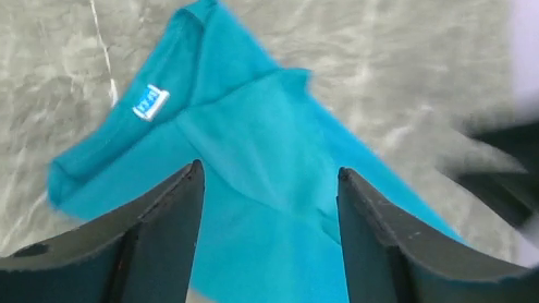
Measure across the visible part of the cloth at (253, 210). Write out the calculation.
Real size ≈ 21.2 cm
Edges: (192, 287), (330, 115)
Size in pixels = √((330 - 192)² + (287 - 115)²) = 221 px
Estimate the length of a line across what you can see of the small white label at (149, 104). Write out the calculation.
Real size ≈ 2.5 cm
Edges: (141, 117), (159, 89)
Size in pixels = √((159 - 141)² + (117 - 89)²) = 33 px
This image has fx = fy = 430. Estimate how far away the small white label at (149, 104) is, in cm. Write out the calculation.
Distance from the camera = focal length × real size / size in pixels = 430 × 2.5 / 33 = 32.6 cm
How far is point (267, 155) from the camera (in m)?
0.39
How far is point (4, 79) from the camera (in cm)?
27.8
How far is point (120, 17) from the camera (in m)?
0.32
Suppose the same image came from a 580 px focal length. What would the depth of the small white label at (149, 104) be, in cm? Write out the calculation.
Distance from the camera = focal length × real size / size in pixels = 580 × 2.5 / 33 = 43.9 cm
